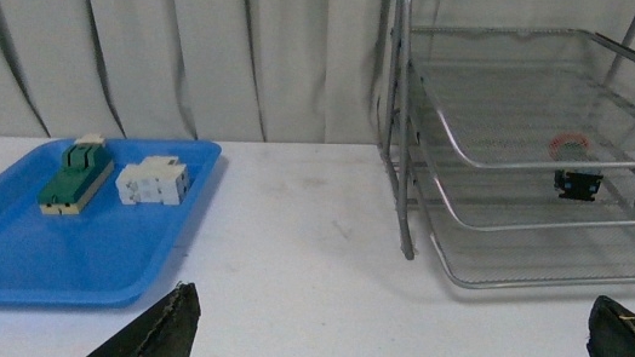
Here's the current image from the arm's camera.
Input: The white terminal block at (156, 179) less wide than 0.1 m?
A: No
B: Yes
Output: B
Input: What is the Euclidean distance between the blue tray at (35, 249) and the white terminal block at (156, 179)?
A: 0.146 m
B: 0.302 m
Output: A
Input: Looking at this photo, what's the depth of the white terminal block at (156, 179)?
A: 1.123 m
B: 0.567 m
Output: B
